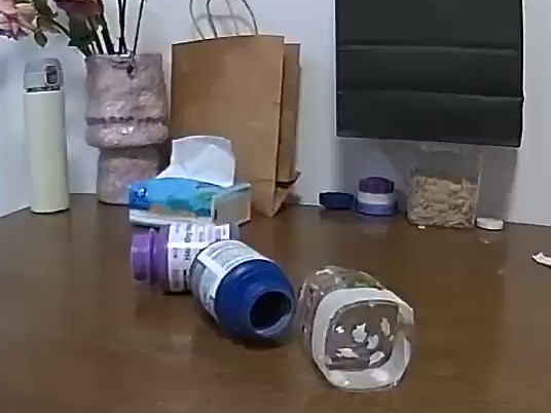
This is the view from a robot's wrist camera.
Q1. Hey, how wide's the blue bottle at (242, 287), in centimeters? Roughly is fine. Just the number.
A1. 6

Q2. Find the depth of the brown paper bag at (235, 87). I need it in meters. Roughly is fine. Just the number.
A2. 0.90

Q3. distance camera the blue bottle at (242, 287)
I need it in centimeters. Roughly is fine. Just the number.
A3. 47

